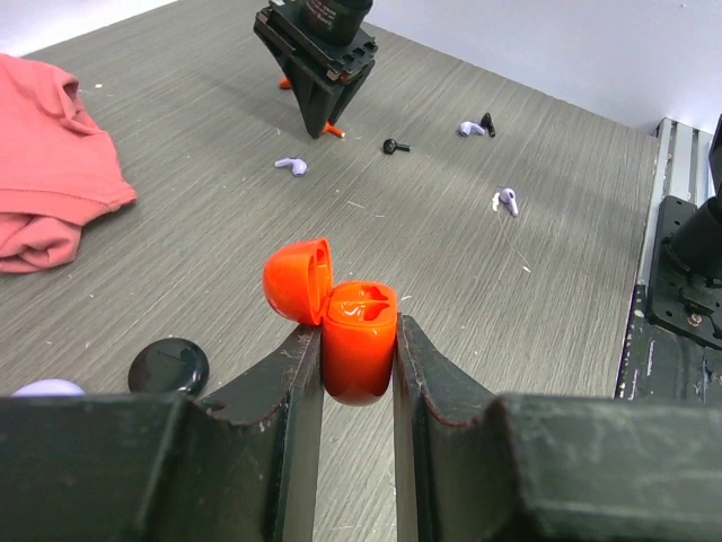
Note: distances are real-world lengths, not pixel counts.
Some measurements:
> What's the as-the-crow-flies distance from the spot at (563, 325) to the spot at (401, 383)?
It's about 31.3 centimeters.
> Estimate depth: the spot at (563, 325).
Maybe 37.1 centimeters.
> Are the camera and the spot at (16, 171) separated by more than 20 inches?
No
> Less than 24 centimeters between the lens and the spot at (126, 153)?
No
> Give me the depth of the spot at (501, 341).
That's 35.2 centimeters.
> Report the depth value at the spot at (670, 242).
Approximately 43.2 centimeters.
